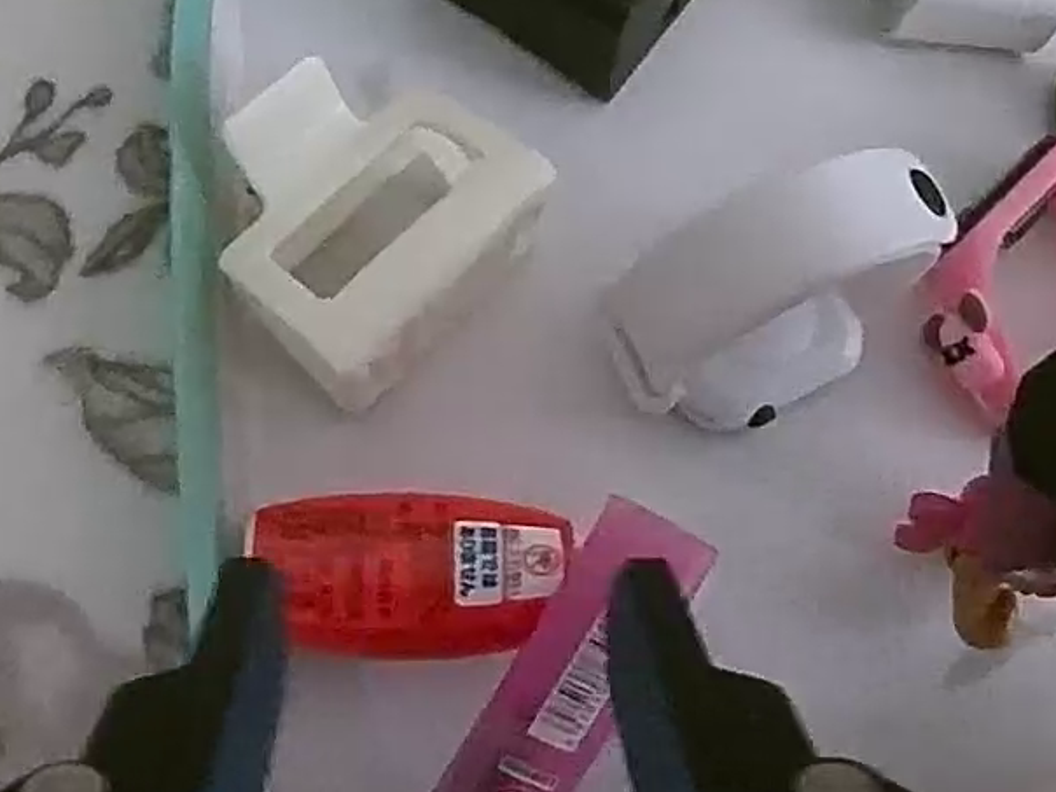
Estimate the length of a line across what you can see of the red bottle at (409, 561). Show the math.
Real size ≈ 2.6 cm
Edge pixels: (409, 493), (409, 658)
Apparent size = 658 - 493 = 165 px
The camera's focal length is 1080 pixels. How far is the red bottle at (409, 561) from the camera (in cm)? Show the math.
Distance from the camera = focal length · real size / apparent size = 1080 · 2.6 / 165 = 17.0 cm
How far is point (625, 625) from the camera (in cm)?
11.1
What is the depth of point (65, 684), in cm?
17.7
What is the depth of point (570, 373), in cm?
19.7
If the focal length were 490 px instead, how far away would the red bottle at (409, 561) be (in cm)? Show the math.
Distance from the camera = focal length · real size / apparent size = 490 · 2.6 / 165 = 7.7 cm
